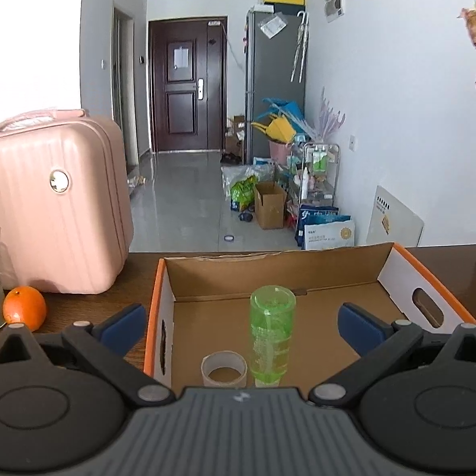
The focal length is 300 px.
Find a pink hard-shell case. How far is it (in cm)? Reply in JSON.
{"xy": [38, 204], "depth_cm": 30.7}
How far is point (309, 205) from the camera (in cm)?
199.0
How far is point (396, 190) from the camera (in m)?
1.231
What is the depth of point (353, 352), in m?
0.317
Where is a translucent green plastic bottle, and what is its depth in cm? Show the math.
Pixel: (272, 338)
Edge pixels: (250, 335), (291, 336)
Size in pixels = √((291 − 250)² + (336 − 335)²) = 41 px
Actual size ≈ 3.0 cm
Depth = focal length × actual size / size in pixels = 300 × 3.0 / 41 = 22.0 cm
